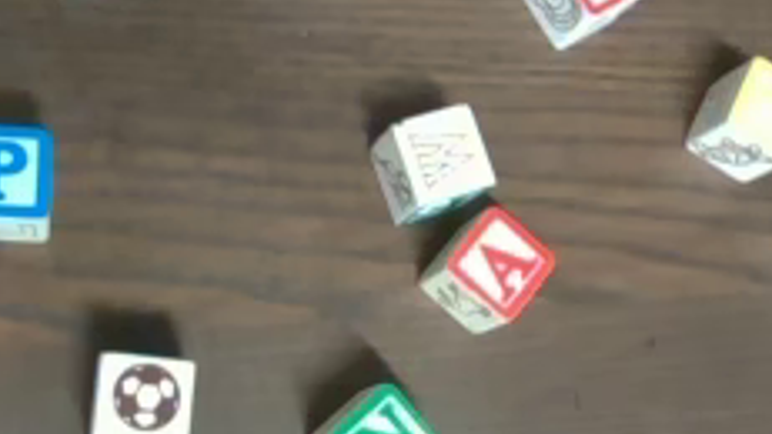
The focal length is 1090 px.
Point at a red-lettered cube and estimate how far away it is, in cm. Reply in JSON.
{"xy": [489, 275], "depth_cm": 36.6}
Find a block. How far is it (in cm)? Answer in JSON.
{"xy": [756, 118], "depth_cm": 39.4}
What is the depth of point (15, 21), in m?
0.379
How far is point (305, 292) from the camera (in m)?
0.386
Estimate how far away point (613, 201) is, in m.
0.413
